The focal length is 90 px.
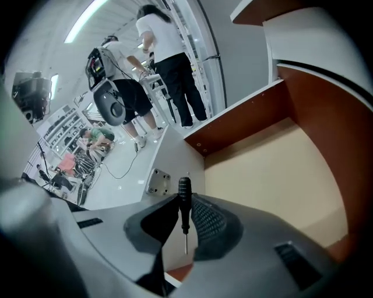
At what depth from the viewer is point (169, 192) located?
0.132m

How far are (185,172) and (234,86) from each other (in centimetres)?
53.5

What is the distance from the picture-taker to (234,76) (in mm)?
359

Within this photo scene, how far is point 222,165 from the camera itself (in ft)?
0.717

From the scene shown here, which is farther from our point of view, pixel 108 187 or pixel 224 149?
pixel 108 187

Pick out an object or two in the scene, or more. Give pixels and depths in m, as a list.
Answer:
- small black-handled screwdriver [183,191]: 0.112 m

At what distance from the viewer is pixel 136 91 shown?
821 mm

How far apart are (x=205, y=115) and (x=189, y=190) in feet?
3.675

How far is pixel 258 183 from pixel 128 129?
51.10 inches

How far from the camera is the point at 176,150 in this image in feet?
0.634

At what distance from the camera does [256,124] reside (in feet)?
0.568

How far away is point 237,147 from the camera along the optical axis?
21.4 cm

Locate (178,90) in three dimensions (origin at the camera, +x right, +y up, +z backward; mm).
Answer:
(-76, 603, -798)

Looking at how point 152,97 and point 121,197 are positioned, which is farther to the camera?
point 152,97

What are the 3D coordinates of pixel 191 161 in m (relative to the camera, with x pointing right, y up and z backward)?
(0.013, -0.030, -0.221)

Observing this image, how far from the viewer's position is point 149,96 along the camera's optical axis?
1.003 metres

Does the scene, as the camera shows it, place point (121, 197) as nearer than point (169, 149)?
No

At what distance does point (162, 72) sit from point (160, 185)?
0.965 meters
